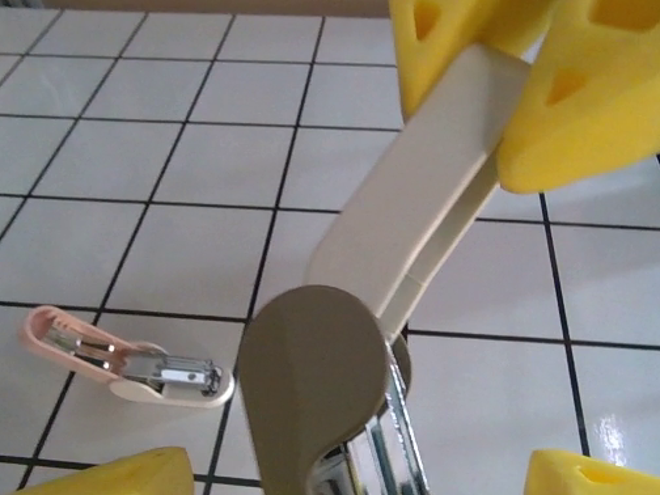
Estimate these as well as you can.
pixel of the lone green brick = Lone green brick not found.
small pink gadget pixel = <131, 362>
